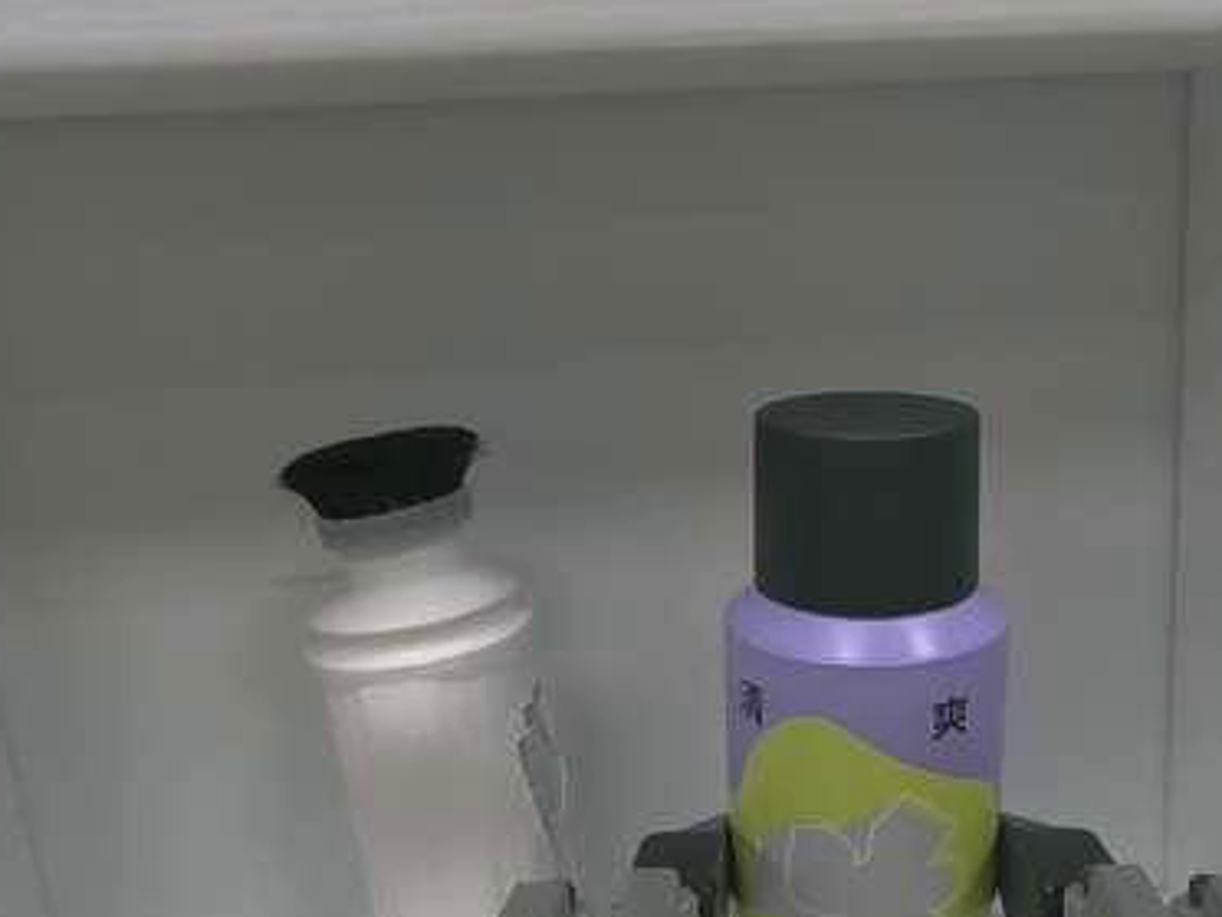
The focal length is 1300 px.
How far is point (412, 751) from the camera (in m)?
0.221
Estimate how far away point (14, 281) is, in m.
0.245
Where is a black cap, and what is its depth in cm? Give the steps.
Position in the image: (389, 471)
Edge pixels: (300, 494), (479, 449)
Size in the image = √((479 − 300)² + (494 − 449)²) = 185 px
Actual size ≈ 3.0 cm
Distance from the camera = focal length × actual size ÷ size in the image = 1300 × 3.0 ÷ 185 = 21.1 cm
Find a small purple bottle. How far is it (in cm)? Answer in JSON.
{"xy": [865, 635], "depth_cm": 18.4}
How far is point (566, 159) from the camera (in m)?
0.262
